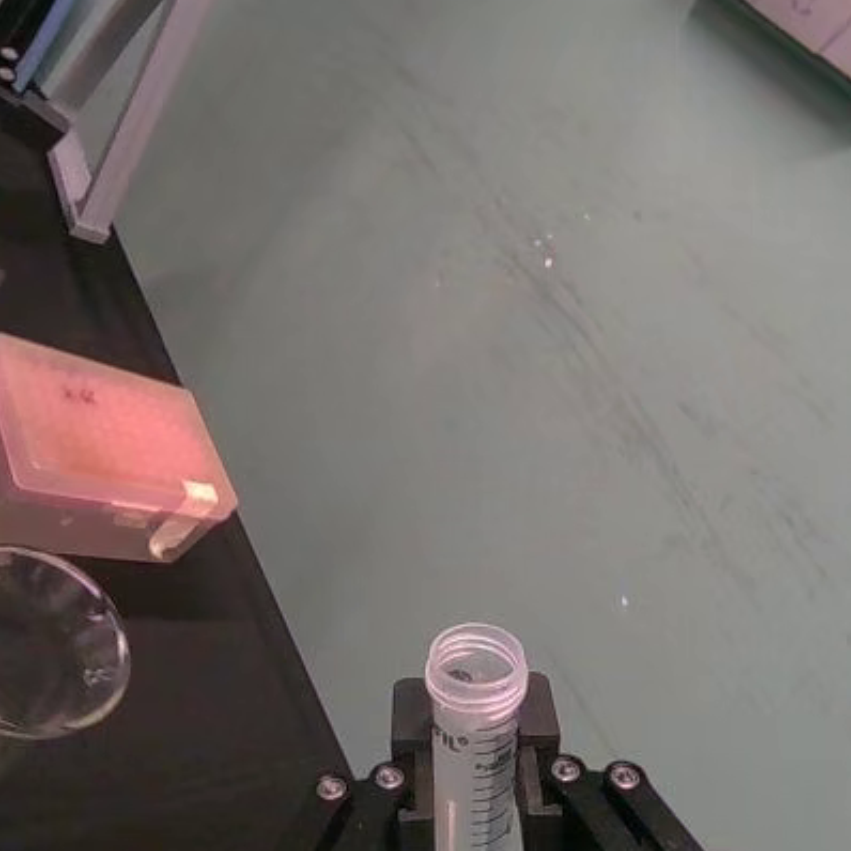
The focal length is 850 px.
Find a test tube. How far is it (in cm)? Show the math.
Location: (475, 661)
Opposite edges: (432, 749), (514, 749)
Size in the image = 514 - 432 = 82 px
Actual size ≈ 1.4 cm
Distance = focal length * actual size / size in the image = 850 * 1.4 / 82 = 14.5 cm
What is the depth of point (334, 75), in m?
1.051
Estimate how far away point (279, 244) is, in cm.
105.1
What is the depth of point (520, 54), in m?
0.902
